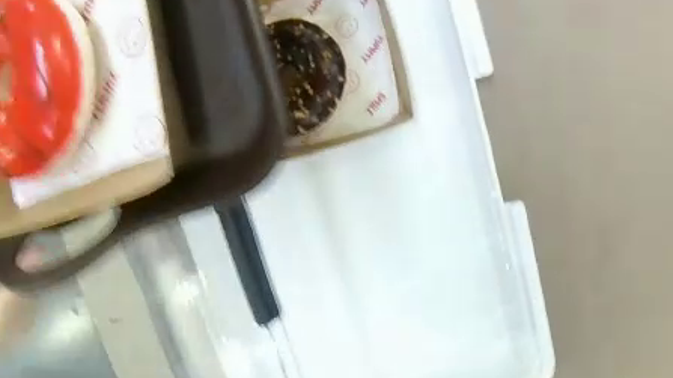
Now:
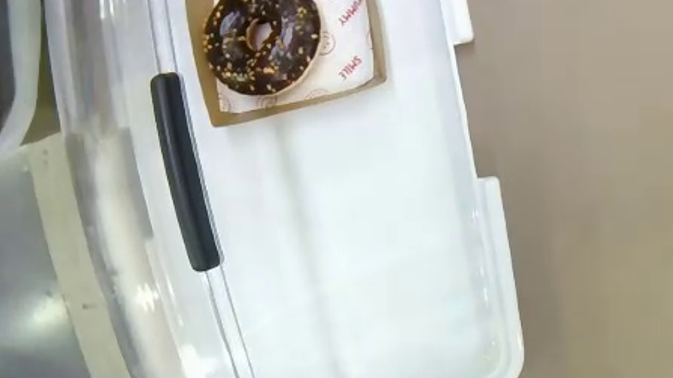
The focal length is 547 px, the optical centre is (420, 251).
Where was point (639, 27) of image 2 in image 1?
[649, 48]
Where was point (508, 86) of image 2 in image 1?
[527, 113]
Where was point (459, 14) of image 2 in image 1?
[479, 49]
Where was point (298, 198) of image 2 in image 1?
[335, 229]
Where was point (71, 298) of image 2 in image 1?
[97, 314]
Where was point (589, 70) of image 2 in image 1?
[603, 92]
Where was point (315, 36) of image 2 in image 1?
[341, 79]
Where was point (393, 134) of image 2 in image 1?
[422, 165]
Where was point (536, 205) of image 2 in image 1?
[560, 223]
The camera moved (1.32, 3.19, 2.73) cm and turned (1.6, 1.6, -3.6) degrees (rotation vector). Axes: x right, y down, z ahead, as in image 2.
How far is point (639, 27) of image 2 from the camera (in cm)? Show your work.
Match in image 1: (649, 48)
Lens distortion: too large to triangulate
Estimated depth ≈ 37.0 cm
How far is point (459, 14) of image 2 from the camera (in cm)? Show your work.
Match in image 1: (479, 49)
Lens distortion: too large to triangulate
Estimated depth ≈ 35.8 cm
